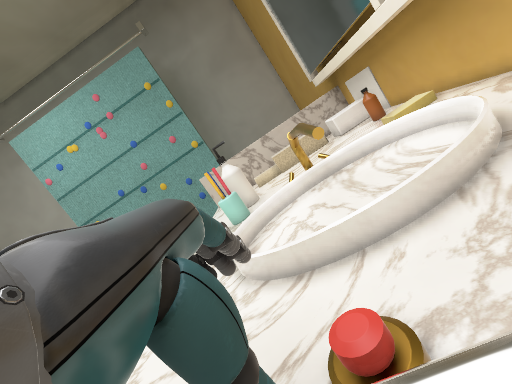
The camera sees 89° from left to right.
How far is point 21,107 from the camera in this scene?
2349 mm

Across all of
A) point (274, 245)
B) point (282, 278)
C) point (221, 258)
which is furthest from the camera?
point (274, 245)

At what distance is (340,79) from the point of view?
134.0 cm

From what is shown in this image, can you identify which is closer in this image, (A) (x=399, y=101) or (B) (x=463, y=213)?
(B) (x=463, y=213)

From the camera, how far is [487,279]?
0.660 ft

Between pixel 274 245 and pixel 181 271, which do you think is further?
pixel 274 245

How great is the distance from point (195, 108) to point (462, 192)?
2351mm

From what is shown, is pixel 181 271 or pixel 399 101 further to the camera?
pixel 399 101

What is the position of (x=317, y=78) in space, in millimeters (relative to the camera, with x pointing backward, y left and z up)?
(-1349, -318, 588)

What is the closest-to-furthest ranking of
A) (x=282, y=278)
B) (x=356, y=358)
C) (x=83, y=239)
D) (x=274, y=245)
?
(x=83, y=239), (x=356, y=358), (x=282, y=278), (x=274, y=245)

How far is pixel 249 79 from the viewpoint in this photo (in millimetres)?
2356

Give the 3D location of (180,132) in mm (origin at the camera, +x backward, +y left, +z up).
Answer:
(-2102, 609, 480)

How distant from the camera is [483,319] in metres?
0.18

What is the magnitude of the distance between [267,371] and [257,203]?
74.0 centimetres

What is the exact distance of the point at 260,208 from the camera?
2.202ft

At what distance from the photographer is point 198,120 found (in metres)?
2.40

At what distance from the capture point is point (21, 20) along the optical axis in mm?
1771

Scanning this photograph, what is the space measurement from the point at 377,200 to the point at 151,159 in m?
2.09

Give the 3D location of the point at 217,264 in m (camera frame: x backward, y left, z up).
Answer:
(-0.208, 0.031, -0.058)

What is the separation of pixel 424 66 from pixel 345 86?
563 mm

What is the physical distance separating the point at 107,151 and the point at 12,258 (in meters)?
2.38

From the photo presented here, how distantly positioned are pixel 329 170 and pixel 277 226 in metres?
0.23

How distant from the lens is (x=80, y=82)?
2.33 m
